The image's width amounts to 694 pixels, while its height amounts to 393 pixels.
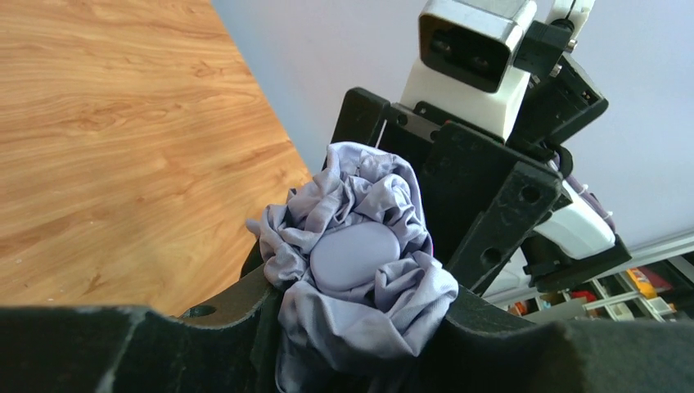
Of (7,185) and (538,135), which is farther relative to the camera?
(7,185)

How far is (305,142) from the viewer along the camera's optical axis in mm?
834

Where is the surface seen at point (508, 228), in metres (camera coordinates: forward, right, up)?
(0.157, 0.069, -0.012)

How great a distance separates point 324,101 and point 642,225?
28.12 inches

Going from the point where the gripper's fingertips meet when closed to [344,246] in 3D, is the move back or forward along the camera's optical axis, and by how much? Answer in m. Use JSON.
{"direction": "back", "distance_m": 0.053}

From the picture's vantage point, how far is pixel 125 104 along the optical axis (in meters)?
0.45

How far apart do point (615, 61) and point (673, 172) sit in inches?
9.62

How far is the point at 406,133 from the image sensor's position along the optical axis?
18.5 centimetres

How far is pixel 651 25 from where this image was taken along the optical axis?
597mm

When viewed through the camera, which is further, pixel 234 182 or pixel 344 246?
pixel 234 182

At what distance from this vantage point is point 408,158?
189 millimetres

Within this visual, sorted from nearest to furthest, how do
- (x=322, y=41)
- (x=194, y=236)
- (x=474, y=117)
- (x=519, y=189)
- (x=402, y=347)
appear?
1. (x=402, y=347)
2. (x=519, y=189)
3. (x=474, y=117)
4. (x=194, y=236)
5. (x=322, y=41)

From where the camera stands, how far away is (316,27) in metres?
0.74

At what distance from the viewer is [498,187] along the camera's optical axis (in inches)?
6.62

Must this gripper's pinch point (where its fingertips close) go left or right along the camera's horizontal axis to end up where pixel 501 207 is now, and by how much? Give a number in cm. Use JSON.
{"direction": "right", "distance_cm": 6.7}

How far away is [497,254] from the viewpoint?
16.1 centimetres

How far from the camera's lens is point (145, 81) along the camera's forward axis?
0.49m

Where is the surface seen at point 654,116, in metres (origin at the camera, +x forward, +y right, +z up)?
(0.647, 0.557, 0.154)

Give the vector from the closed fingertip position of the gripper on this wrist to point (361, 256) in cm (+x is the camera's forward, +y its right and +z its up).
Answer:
(-5.5, 0.4, 0.2)

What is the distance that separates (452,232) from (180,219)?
0.38 m

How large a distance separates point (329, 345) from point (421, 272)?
3.0 centimetres

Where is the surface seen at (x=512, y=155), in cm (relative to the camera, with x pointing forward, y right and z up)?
(16.1, 7.3, 2.0)

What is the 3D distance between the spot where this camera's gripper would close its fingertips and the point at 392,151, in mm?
65

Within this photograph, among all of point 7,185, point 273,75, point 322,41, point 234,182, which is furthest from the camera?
point 273,75

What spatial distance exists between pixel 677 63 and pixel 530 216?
71.1 cm

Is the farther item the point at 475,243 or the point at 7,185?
the point at 7,185

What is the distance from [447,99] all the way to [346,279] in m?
0.13
